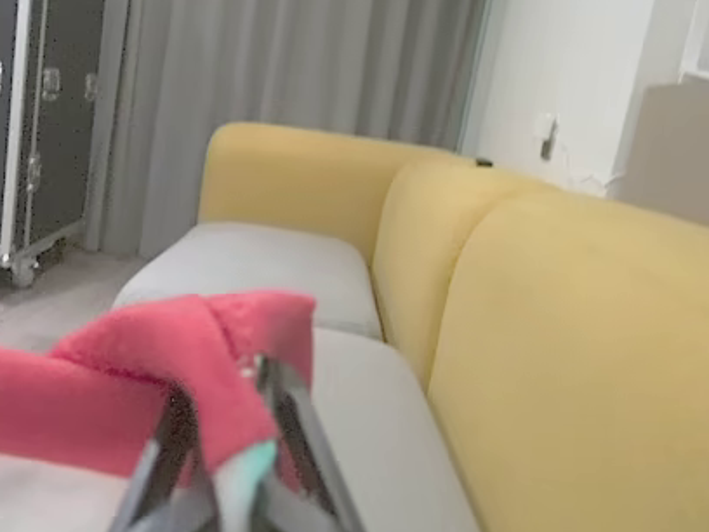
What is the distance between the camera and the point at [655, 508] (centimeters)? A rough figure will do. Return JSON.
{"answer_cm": 66}
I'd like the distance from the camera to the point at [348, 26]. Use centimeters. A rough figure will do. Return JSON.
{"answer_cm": 353}
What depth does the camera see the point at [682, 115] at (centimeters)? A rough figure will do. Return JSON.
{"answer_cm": 159}
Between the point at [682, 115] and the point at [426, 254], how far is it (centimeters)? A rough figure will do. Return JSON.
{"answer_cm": 52}
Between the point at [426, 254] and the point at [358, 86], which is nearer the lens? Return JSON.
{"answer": "point at [426, 254]"}
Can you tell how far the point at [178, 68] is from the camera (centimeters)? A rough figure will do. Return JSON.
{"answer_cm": 350}
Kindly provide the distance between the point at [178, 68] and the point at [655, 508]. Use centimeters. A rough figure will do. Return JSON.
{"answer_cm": 315}
